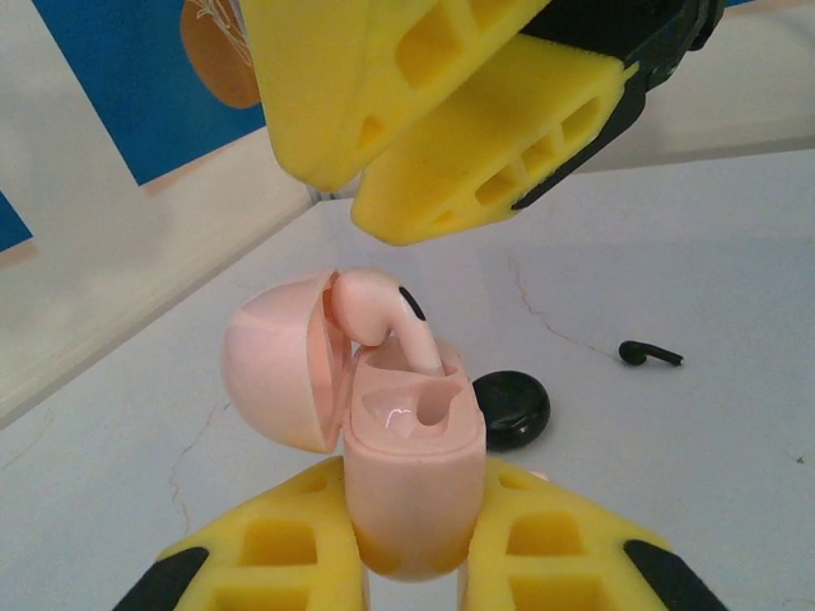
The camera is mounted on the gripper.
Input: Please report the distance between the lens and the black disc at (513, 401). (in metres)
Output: 0.261 m, roughly.
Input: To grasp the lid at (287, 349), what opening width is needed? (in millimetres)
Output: About 21 mm, judging by the image.
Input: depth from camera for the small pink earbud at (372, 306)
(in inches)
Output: I'd estimate 3.3 in.
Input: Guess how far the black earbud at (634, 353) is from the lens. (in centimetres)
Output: 28.2 cm or so.
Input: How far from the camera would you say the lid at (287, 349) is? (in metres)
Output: Close to 0.079 m.
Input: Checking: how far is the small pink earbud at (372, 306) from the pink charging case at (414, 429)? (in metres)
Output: Around 0.022 m, point to point.
